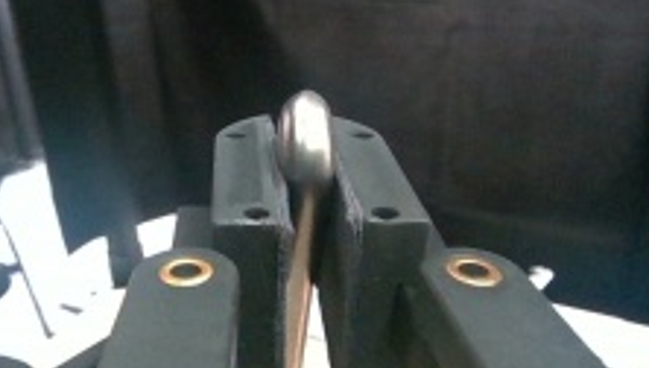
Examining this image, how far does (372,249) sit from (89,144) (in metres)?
1.553

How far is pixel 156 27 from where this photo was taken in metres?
1.533

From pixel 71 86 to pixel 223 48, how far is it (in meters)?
0.375

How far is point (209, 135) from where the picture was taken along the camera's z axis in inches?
63.14

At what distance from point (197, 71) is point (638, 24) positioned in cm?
93.1

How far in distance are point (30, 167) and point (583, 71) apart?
2.229m

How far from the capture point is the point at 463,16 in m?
1.238

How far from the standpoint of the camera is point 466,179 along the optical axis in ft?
4.484

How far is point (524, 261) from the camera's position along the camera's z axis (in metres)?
1.387

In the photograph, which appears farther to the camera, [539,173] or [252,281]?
[539,173]

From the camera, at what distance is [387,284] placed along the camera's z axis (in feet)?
0.268

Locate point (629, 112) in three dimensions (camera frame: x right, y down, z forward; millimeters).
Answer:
(530, -128, 1194)

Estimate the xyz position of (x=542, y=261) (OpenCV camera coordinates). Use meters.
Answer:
(0.434, 0.155, 1.371)

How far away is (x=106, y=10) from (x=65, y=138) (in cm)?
33.2

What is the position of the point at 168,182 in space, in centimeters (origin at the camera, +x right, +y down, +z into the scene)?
(-43.4, -0.4, 171.8)

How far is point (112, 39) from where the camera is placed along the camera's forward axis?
150.0cm

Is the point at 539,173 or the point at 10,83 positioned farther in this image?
the point at 10,83

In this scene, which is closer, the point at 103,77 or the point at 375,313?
the point at 375,313

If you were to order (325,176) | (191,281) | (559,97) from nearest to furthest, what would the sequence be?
1. (191,281)
2. (325,176)
3. (559,97)

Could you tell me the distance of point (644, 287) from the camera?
4.313ft

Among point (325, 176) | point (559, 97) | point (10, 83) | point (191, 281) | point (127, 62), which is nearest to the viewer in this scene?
point (191, 281)

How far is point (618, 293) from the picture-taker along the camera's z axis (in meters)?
1.338

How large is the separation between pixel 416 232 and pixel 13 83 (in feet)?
8.875
